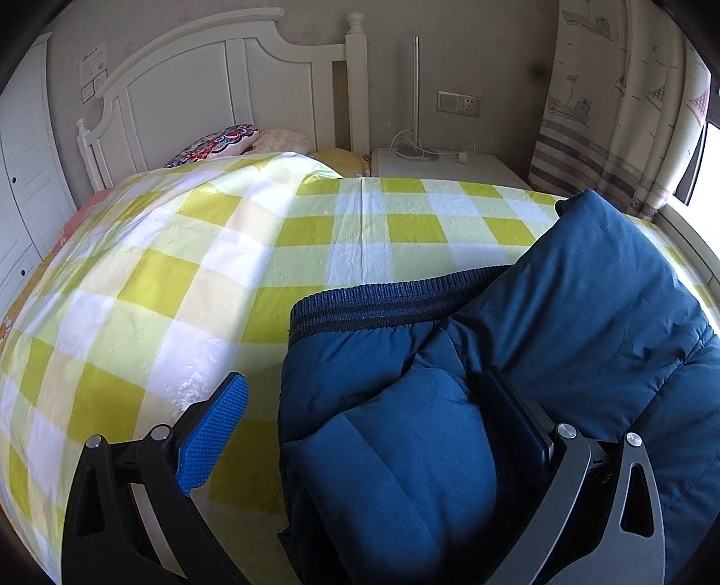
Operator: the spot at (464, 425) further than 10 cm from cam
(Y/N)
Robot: N
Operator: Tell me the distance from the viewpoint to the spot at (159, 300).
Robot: Approximately 16.8 cm
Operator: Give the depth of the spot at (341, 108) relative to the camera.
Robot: Approximately 82.9 cm
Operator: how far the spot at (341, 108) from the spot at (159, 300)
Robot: Approximately 94.9 cm
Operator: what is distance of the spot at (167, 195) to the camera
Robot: Approximately 24.3 cm
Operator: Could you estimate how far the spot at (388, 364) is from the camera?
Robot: Approximately 9.7 cm
